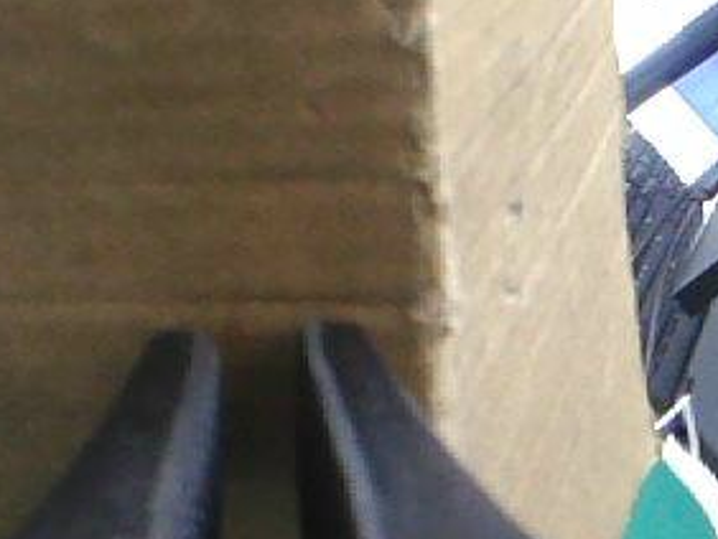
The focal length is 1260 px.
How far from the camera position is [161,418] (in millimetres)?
98

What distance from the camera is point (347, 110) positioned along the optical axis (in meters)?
0.108

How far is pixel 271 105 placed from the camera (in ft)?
0.355

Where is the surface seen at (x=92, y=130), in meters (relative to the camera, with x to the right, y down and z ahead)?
(-0.024, -0.012, 0.110)

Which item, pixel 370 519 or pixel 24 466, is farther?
pixel 24 466

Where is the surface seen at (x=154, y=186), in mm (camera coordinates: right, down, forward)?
(-18, -7, 112)

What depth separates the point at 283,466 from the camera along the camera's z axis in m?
0.121

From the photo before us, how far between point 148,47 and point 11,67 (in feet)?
0.042

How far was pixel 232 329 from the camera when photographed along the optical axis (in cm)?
11.7

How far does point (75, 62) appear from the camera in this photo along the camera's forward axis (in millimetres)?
108

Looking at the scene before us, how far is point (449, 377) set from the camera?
0.385ft

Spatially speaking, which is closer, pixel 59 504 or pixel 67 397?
pixel 59 504

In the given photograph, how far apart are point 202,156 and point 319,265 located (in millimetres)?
14

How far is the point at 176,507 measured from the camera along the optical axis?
8.9cm

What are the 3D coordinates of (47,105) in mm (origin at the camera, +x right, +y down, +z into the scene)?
(-28, -14, 110)

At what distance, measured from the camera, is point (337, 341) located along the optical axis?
4.41 inches

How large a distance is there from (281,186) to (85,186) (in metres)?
0.018

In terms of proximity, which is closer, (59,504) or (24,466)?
(59,504)
